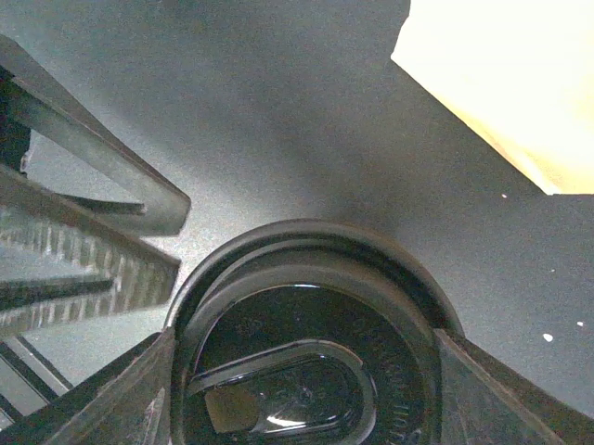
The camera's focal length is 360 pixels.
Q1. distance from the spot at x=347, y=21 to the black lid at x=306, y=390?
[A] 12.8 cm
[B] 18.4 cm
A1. [B]

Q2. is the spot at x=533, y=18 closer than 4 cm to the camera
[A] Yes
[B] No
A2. [B]

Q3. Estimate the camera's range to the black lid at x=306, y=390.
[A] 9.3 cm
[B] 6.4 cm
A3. [A]

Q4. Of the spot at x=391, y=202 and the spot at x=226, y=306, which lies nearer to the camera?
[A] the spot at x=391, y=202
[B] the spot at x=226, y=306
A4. [B]

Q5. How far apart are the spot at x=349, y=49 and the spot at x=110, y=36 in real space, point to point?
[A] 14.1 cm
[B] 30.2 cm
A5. [A]

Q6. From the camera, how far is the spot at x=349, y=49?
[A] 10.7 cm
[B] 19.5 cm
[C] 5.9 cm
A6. [B]

